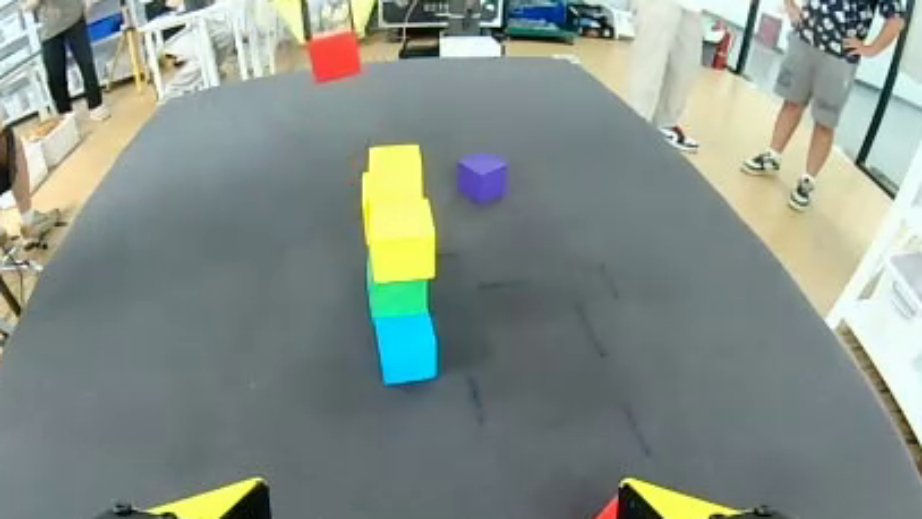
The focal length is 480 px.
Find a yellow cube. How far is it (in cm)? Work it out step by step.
Location: (404, 232)
Opposite edges: (402, 200), (402, 279)
Apparent size = 279 - 200 = 79 px
Actual size ~ 3.9 cm
Depth = focal length * actual size / apparent size = 480 * 3.9 / 79 = 23.7 cm
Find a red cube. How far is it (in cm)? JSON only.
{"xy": [334, 53], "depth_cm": 26.3}
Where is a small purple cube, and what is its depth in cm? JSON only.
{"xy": [479, 171], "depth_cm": 37.6}
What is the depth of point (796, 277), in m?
1.464
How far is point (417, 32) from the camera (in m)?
3.124
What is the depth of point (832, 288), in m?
1.426
